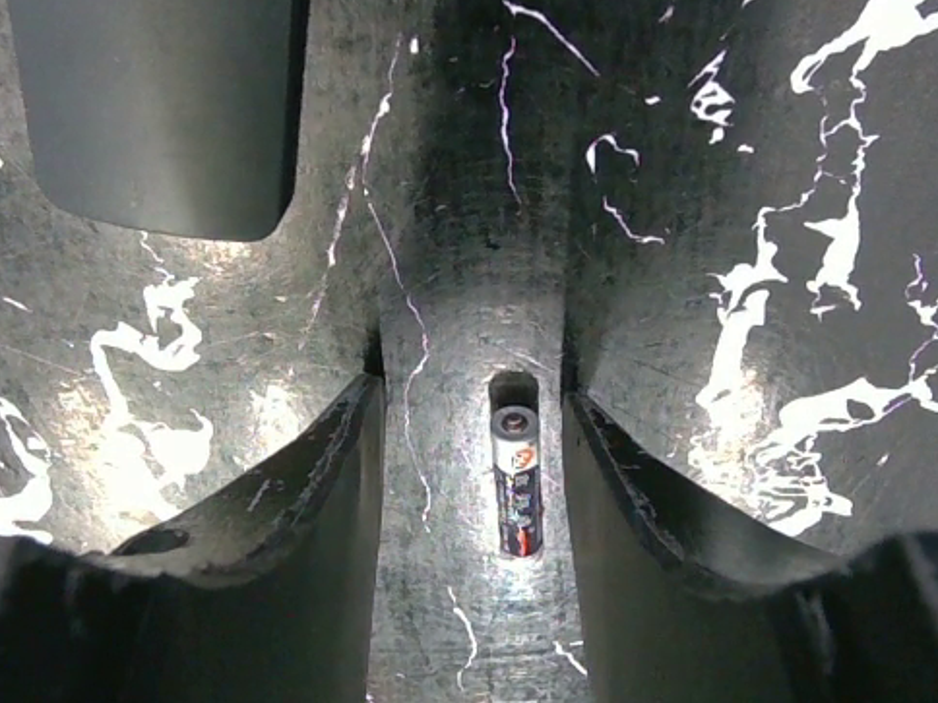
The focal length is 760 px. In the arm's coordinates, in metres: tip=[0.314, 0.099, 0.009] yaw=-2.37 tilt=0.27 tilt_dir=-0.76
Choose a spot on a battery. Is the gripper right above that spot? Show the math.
Battery: pixel (516, 425)
Going straight down, the gripper lands at: (483, 402)
Gap right in the picture ≈ 0.006 m
Gap up in the picture ≈ -0.003 m
Picture right, in the arm's axes = (cos(yaw), sin(yaw)) = (cos(-2.37), sin(-2.37)) = (-0.717, -0.697)
Picture up, in the arm's axes = (-sin(yaw), cos(yaw)) = (0.697, -0.717)
Move = gap right × picture right + gap up × picture up = 0.006 × (-0.717, -0.697) + (-0.003) × (0.697, -0.717) = (-0.006, -0.002) m
New position = tip + move = (0.314, 0.099) + (-0.006, -0.002) = (0.308, 0.097) m
Length of the move = √((-0.006)² + (-0.002)²) = 0.006 m
Lined up (within 0.02 m)? 0.006 < 0.02, so yes
